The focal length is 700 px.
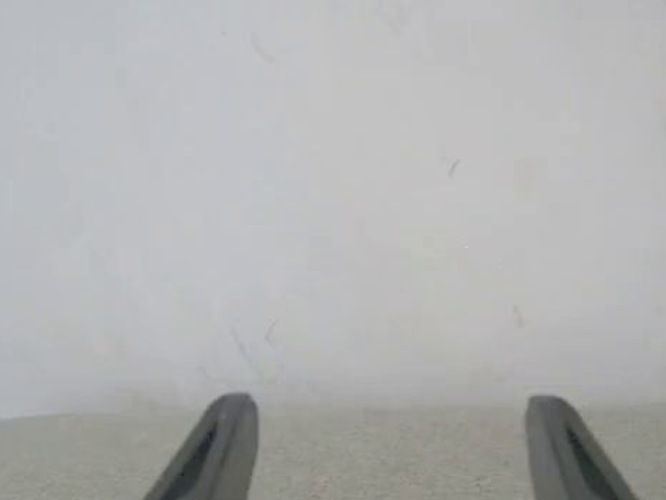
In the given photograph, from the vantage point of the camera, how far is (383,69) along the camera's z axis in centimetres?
48.9

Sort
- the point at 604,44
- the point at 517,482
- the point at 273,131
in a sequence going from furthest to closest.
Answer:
the point at 273,131 → the point at 604,44 → the point at 517,482

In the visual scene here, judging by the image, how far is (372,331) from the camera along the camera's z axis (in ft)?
1.971

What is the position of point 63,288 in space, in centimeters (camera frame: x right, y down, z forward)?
(-26.2, 3.9, 71.1)

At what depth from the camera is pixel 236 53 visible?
524mm

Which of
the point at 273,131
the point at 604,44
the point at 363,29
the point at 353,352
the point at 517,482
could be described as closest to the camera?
the point at 517,482

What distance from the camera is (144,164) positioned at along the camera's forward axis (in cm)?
60.1

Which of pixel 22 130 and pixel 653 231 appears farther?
pixel 22 130

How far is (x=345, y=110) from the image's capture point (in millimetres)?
513

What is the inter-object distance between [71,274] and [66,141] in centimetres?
14.0

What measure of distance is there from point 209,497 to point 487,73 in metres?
0.423

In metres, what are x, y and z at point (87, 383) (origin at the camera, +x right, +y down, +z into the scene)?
(-0.263, 0.145, 0.772)

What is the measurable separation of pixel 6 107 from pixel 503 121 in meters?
0.413

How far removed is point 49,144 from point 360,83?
0.288 meters

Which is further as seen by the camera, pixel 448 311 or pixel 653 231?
pixel 448 311

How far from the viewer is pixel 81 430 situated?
561 mm

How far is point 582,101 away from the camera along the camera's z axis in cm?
45.0

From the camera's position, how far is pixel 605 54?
0.432 metres

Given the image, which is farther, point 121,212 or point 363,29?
point 121,212

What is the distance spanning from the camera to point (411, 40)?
0.473 metres

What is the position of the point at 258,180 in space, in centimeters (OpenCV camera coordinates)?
(-5.8, -5.3, 56.7)

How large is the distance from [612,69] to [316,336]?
0.329 m

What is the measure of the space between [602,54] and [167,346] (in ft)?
1.556
